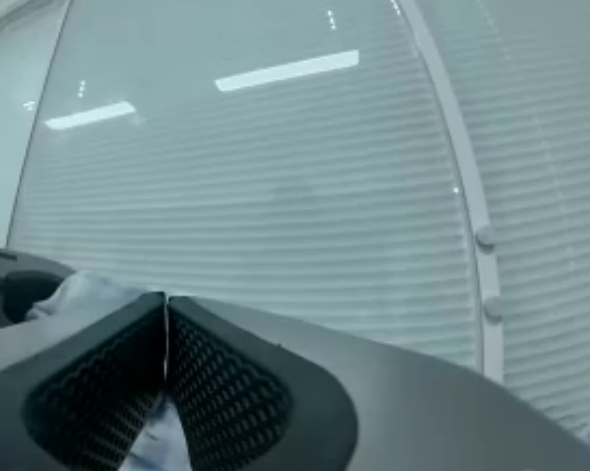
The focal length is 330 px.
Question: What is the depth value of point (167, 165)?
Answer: The camera is 64.6 cm from point (167, 165).

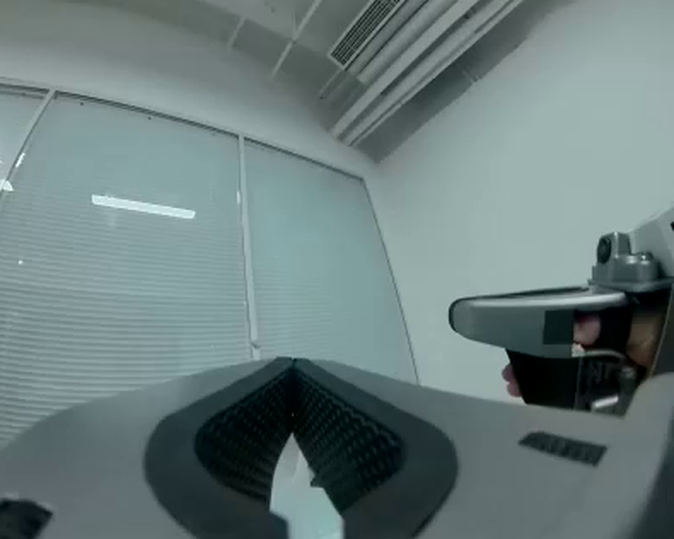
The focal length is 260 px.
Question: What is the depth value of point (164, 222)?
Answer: The camera is 89.9 cm from point (164, 222).

